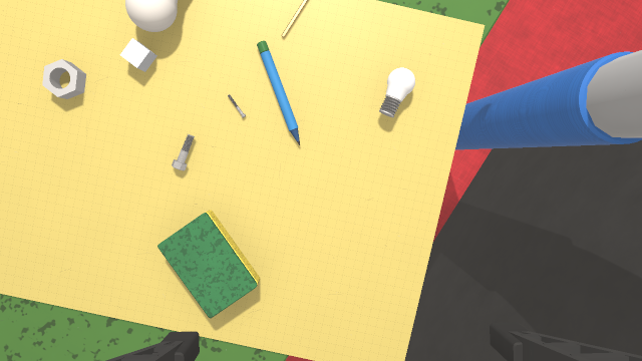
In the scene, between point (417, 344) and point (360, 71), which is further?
point (417, 344)

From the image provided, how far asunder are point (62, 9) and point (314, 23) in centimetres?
25.2

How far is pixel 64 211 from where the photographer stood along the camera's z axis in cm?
45.3

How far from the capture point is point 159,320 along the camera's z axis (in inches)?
18.12

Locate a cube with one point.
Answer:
[138, 55]

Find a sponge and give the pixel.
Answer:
(210,264)

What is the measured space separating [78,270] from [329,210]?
26.7cm

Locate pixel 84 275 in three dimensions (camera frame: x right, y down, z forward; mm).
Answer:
(-244, 98, 457)

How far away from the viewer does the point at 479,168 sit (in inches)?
49.55

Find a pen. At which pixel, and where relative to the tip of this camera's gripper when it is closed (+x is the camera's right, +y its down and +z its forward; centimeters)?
[278,89], offset (-5.0, -14.3, 29.0)

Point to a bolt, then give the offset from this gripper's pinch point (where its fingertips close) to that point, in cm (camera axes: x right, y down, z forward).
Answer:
[237, 106], offset (-9.2, -12.7, 29.7)

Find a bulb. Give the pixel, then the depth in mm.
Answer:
(397, 90), 425 mm

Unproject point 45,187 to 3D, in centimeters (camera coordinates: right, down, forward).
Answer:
(-28.1, 0.7, 45.2)

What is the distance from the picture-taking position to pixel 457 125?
1.478 ft

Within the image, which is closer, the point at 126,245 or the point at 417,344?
the point at 126,245

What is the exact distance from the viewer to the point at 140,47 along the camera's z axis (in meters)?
0.424

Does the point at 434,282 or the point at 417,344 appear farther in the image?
the point at 434,282

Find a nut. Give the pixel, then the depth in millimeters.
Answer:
(54, 77), 437 millimeters

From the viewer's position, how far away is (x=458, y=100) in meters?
0.449

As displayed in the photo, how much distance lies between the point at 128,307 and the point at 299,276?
18.0cm

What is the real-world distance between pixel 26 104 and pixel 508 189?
0.931 meters

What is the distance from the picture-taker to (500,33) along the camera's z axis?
1.241 meters

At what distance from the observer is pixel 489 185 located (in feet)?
3.719
